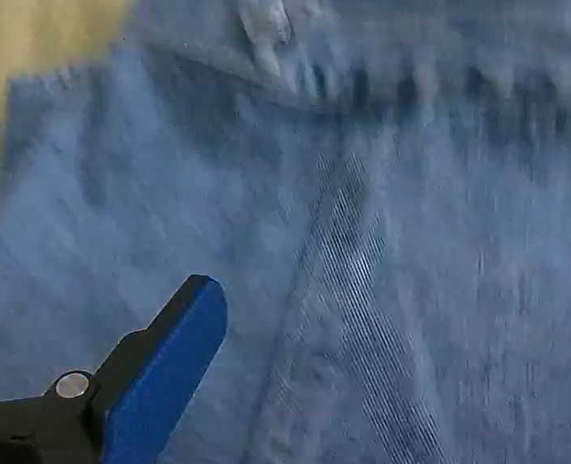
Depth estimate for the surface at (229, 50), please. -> 198 millimeters
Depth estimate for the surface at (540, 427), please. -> 145 millimeters
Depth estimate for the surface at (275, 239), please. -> 176 millimeters
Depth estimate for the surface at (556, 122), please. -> 166 millimeters
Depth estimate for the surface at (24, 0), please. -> 257 millimeters
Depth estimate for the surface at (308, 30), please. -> 193 millimeters
